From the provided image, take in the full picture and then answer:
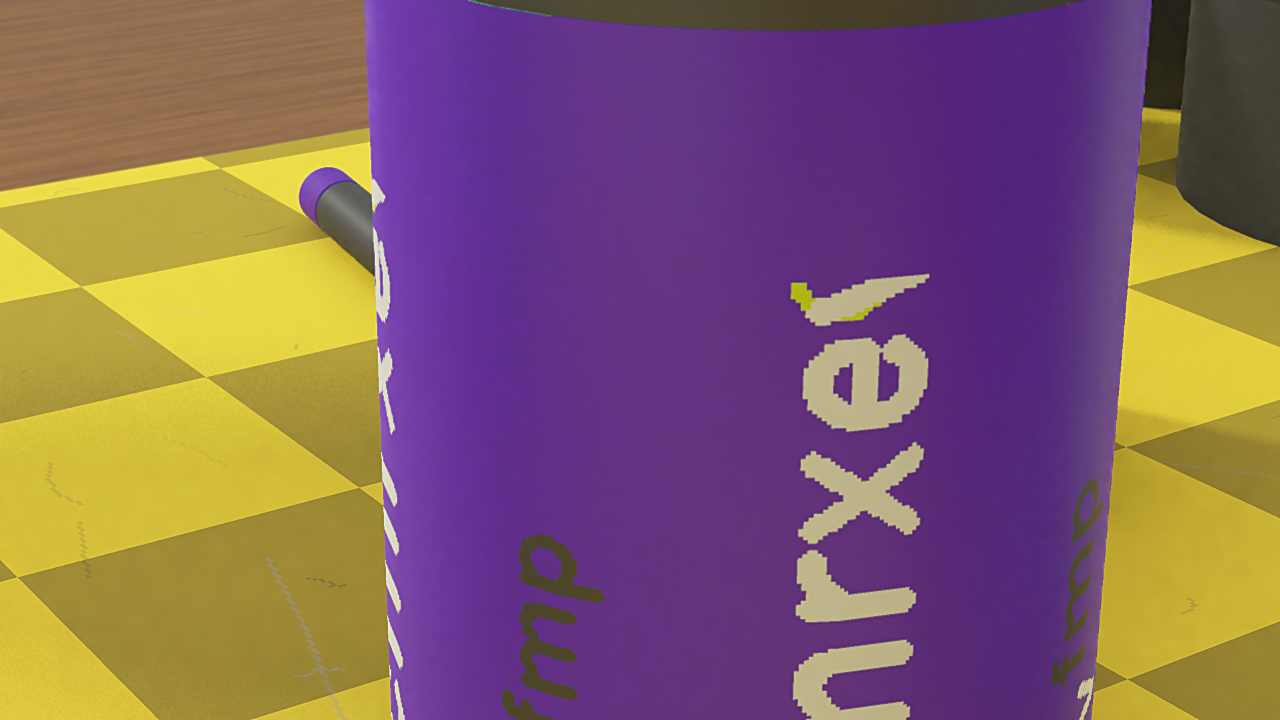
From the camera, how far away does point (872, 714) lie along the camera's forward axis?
0.197 metres

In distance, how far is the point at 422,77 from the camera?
191 millimetres

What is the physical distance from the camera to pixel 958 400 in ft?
0.623

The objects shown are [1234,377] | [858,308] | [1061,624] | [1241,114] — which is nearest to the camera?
[858,308]

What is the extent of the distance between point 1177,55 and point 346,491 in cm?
23.2

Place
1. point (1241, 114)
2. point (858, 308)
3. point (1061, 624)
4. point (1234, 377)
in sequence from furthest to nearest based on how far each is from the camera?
point (1241, 114) → point (1234, 377) → point (1061, 624) → point (858, 308)

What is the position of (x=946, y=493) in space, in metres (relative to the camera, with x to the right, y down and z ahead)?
(0.024, 0.011, 0.192)

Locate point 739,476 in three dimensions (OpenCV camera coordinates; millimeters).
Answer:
(8, 9, 188)

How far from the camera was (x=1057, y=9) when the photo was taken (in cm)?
18.3

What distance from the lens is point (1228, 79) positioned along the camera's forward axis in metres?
0.405

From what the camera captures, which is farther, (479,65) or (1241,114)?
(1241,114)

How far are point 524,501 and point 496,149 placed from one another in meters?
0.029

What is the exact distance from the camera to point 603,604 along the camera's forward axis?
195mm

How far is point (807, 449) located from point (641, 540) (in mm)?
15

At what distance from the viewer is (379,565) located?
0.290 metres

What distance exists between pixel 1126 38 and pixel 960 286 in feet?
0.082

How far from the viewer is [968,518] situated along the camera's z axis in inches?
7.65

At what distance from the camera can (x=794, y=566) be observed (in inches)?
7.52

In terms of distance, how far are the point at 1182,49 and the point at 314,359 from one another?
206mm

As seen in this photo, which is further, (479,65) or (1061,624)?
(1061,624)

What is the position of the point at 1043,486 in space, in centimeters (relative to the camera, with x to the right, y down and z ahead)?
(3.3, 1.0, 19.9)

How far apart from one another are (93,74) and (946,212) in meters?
3.072

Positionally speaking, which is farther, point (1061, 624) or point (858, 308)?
point (1061, 624)
